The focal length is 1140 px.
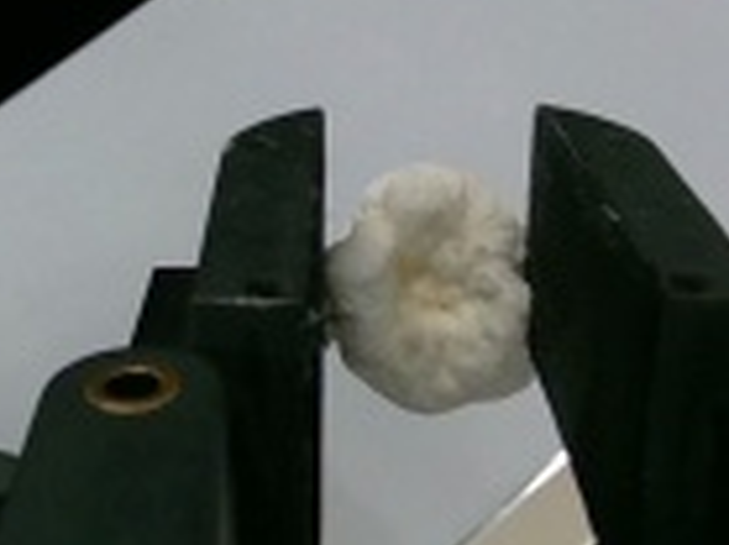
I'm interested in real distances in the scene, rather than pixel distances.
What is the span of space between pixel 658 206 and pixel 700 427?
0.054 feet

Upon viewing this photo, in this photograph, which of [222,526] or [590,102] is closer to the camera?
[222,526]

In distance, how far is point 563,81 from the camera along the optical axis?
353 millimetres

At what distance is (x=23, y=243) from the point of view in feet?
1.380

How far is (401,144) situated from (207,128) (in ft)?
0.297

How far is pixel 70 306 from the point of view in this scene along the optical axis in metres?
0.381

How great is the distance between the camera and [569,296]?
3.50 inches

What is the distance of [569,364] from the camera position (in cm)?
8.9

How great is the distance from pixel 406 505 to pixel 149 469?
216 mm

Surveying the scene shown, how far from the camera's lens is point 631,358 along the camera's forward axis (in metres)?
0.078

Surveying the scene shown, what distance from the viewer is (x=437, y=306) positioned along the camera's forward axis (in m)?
0.093

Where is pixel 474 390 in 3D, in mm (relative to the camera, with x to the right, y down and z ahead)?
(9, 9, 93)

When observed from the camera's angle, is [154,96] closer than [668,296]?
No

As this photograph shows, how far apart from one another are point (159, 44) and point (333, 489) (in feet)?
0.857

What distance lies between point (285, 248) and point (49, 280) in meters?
0.333

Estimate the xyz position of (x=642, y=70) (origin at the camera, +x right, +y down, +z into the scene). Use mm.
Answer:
(83, -61, 340)

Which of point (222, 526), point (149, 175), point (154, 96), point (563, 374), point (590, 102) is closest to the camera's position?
point (222, 526)

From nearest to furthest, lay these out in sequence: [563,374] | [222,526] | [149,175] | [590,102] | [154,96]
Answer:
[222,526] < [563,374] < [590,102] < [149,175] < [154,96]

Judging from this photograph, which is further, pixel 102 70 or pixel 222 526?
pixel 102 70

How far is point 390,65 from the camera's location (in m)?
0.399

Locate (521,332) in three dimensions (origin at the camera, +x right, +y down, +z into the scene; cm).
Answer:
(1.3, 0.5, 9.4)

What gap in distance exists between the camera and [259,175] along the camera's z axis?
94 mm
